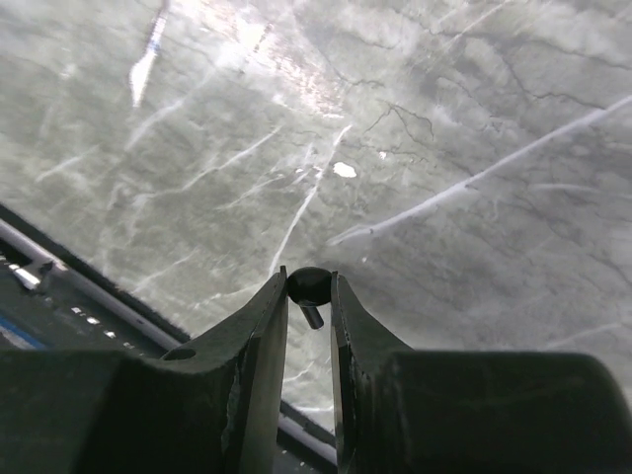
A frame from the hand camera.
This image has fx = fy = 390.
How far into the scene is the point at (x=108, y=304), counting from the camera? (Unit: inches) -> 9.4 inches
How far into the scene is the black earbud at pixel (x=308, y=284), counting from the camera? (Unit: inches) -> 5.3 inches
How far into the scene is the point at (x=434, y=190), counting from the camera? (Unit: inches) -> 5.4 inches
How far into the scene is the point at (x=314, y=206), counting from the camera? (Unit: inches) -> 6.1 inches
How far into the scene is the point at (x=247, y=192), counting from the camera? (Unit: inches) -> 6.3 inches
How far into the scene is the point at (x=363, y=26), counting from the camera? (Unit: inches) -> 4.7 inches
